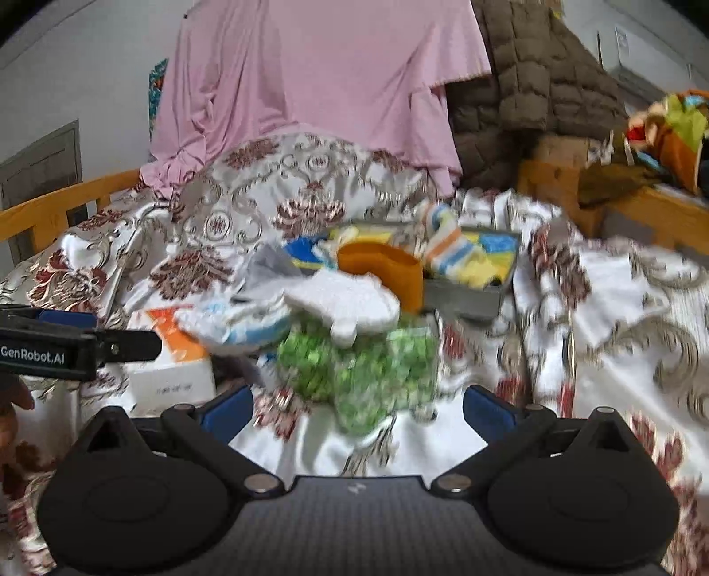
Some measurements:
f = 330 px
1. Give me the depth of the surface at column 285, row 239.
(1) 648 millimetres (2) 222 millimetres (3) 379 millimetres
(1)
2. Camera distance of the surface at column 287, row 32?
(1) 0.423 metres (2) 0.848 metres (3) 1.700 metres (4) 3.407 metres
(2)
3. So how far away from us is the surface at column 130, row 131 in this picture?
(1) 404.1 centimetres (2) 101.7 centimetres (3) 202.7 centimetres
(2)
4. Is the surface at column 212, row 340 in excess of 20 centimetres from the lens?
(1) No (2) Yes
(2)
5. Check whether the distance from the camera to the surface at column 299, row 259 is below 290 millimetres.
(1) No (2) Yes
(1)
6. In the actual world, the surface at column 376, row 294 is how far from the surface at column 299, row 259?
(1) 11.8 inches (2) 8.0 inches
(1)
